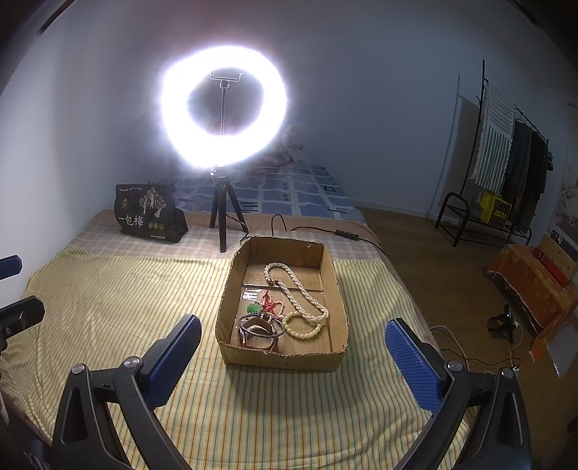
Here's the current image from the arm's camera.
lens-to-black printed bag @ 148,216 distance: 49.6cm
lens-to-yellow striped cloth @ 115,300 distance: 33.2cm
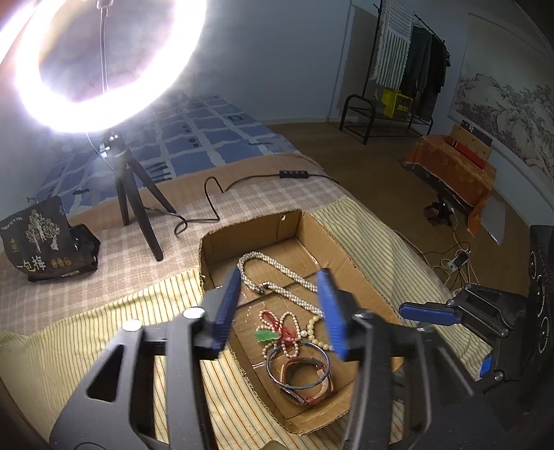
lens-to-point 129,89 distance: 17.7cm
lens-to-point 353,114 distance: 202.8cm
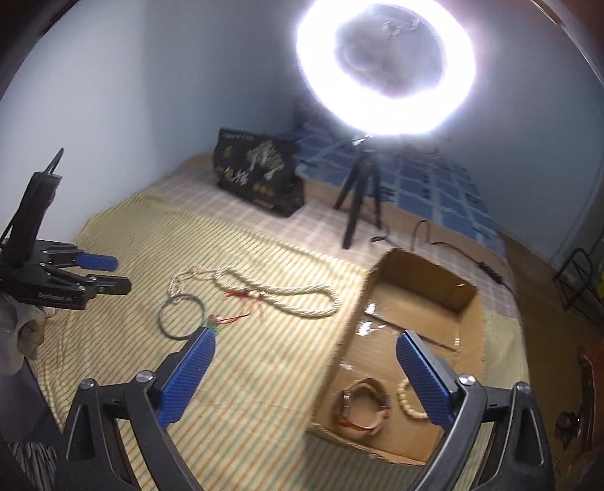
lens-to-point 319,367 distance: 25.1cm
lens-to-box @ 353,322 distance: 24.8cm
